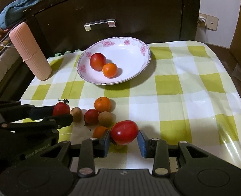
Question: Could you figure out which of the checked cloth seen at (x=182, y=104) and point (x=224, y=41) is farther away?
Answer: point (x=224, y=41)

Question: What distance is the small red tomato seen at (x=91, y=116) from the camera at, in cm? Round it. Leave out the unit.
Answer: 23

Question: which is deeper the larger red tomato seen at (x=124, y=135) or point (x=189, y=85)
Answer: point (x=189, y=85)

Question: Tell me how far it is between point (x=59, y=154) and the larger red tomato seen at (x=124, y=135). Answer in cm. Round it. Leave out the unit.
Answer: 8

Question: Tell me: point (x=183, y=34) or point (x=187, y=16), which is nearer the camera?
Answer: point (x=187, y=16)

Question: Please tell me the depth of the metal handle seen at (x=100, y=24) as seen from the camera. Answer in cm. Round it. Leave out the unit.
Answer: 32

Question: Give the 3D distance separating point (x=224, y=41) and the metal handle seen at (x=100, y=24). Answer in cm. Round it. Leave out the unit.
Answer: 84

